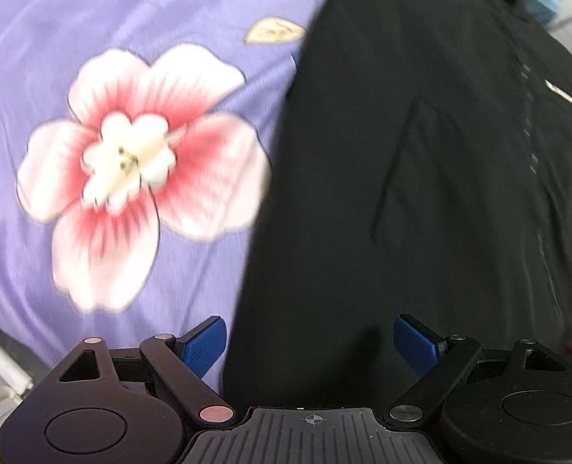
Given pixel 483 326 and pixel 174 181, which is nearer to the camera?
pixel 174 181

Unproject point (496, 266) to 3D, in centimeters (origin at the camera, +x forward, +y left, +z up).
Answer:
(20.2, -15.7, -2.5)

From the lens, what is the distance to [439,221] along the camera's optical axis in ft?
0.635

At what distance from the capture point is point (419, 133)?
201 millimetres

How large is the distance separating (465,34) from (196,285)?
0.348 metres

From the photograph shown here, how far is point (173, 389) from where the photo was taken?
7.0cm

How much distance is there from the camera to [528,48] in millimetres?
311

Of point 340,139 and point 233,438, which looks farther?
point 340,139

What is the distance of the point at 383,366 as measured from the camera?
167 mm

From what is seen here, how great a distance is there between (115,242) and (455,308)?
0.672ft

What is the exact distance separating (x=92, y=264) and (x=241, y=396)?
0.322 ft

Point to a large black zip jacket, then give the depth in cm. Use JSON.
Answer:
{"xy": [450, 174], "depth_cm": 20.4}

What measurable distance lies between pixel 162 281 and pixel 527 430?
0.483 feet

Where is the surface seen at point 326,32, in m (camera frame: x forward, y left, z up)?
(0.195, -0.026, 0.142)

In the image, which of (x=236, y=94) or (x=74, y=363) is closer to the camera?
(x=74, y=363)

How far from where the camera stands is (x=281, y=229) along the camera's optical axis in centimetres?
16.3

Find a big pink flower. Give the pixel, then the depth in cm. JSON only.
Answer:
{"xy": [135, 174], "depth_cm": 14.7}

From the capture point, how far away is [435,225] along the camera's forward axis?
192 mm

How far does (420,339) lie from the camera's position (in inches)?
4.35
